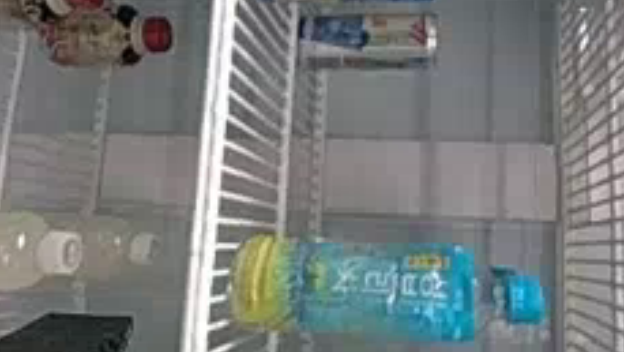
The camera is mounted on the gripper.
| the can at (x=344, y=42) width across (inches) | 1.9 |
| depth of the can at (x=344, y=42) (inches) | 21.7 |
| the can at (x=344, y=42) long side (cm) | 12.6 |
